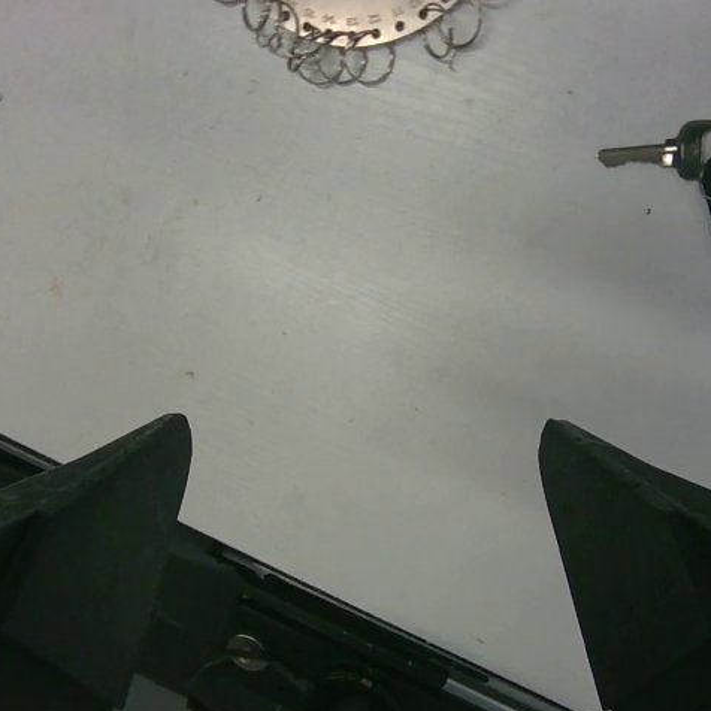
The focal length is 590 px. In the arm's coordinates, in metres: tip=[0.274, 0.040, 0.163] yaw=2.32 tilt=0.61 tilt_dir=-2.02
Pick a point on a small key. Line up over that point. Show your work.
Small key: pixel (683, 153)
Where the gripper would land: (448, 301)
Offset right in the image ≈ 0.100 m
Offset up in the image ≈ 0.072 m
Image right, in the arm's axes = (cos(yaw), sin(yaw)) = (cos(2.32), sin(2.32)) = (-0.681, 0.732)
Image up, in the arm's axes = (-sin(yaw), cos(yaw)) = (-0.732, -0.681)
Move = offset right × image right + offset up × image up = 0.100 × (-0.681, 0.732) + 0.072 × (-0.732, -0.681) = (-0.121, 0.024) m
Goal = tip + move = (0.274, 0.040) + (-0.121, 0.024) = (0.153, 0.064) m
Distance to move = √((-0.121)² + 0.024²) = 0.123 m
Lined up already (within 0.02 m)? 0.123 ≥ 0.02, so no
